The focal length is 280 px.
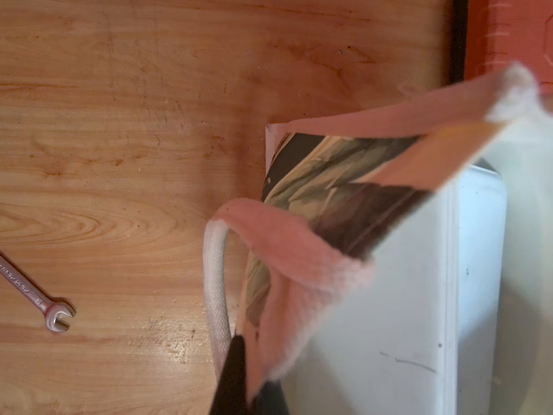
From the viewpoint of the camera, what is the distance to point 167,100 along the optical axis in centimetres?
29.2

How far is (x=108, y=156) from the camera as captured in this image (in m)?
0.285

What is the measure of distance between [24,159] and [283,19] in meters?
0.322

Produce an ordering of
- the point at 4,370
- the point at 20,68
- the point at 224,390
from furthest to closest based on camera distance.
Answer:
1. the point at 4,370
2. the point at 20,68
3. the point at 224,390

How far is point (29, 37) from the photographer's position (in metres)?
0.261

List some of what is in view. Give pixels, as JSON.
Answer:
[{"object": "looped handle", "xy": [215, 277]}]

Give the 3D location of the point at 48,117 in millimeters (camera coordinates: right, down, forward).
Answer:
(-248, -92, 270)

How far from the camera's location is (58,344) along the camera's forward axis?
0.290 m

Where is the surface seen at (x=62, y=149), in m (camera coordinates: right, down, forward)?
(-0.234, -0.060, 0.276)

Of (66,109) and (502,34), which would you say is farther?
(502,34)

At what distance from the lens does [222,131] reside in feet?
1.004

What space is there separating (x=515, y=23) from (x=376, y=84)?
0.134m

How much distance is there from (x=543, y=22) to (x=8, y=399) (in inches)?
26.60

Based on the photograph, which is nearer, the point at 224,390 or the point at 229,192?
the point at 224,390

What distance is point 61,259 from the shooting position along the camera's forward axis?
11.20 inches

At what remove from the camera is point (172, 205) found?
0.302 m

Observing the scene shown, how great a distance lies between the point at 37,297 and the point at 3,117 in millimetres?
186

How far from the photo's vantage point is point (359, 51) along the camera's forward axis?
1.073 ft
